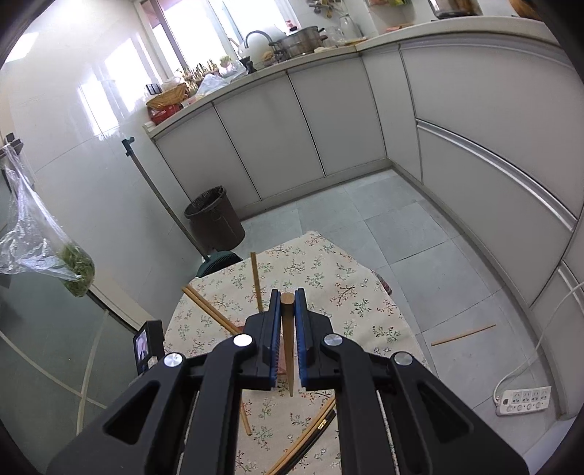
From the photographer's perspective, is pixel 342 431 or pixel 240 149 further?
pixel 240 149

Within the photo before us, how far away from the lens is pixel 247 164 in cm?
117.8

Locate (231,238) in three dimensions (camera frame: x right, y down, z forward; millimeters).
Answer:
(-304, -20, 1190)

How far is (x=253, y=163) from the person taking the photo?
1.174 meters

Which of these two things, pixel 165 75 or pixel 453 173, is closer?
pixel 453 173

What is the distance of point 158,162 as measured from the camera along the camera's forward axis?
1.042m

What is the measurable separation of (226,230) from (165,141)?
24.59 inches

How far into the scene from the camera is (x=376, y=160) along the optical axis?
1215 mm

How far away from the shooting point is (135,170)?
83.0 centimetres

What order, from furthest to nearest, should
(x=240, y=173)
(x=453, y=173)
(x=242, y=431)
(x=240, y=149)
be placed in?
(x=240, y=173), (x=240, y=149), (x=453, y=173), (x=242, y=431)

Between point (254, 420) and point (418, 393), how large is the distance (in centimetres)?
40.5

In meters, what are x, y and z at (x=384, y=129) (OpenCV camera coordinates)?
(0.534, -0.618, 1.051)

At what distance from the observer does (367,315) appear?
40.4cm

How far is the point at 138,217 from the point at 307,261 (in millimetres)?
739

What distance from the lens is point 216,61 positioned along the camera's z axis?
1.224m

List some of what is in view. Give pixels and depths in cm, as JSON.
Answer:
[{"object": "floor", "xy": [463, 334], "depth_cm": 47.0}]

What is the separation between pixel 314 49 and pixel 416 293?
1.307m

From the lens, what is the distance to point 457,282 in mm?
597
